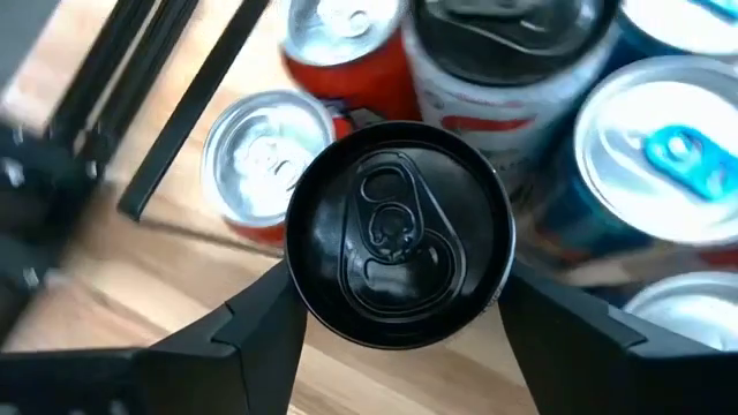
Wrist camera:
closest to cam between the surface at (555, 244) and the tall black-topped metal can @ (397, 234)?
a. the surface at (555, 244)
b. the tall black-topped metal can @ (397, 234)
b. the tall black-topped metal can @ (397, 234)

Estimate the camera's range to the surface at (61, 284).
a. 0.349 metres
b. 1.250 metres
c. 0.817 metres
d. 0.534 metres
a. 0.349 metres

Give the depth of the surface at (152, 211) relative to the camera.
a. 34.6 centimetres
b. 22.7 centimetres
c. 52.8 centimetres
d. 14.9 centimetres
a. 34.6 centimetres

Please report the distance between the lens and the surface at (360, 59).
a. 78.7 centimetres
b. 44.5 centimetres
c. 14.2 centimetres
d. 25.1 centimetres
c. 14.2 centimetres

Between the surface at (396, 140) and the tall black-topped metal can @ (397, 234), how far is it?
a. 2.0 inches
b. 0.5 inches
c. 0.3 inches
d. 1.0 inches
d. 1.0 inches

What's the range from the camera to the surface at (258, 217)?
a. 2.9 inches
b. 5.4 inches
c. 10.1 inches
b. 5.4 inches

